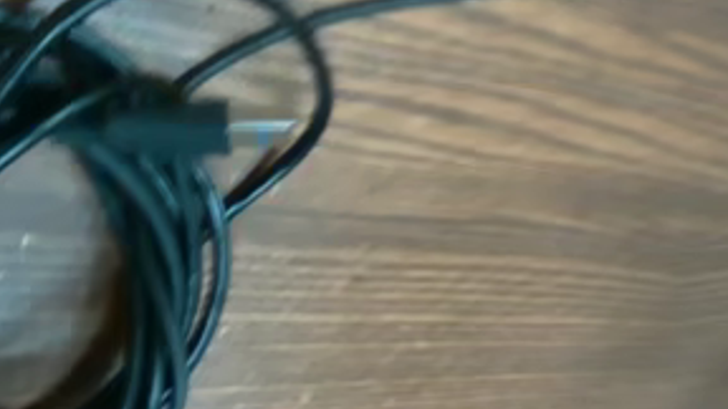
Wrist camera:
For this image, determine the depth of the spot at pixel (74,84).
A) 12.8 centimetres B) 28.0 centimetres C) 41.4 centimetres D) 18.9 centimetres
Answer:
D)
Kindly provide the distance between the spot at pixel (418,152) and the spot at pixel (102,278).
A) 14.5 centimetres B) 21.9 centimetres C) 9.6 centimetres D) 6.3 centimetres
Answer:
C)
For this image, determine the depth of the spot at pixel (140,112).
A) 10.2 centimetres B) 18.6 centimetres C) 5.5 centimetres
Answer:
B)
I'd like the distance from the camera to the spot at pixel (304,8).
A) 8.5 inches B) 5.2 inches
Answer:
A)
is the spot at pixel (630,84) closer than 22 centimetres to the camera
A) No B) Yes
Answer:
A)
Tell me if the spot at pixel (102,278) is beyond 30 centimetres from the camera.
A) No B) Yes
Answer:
A)
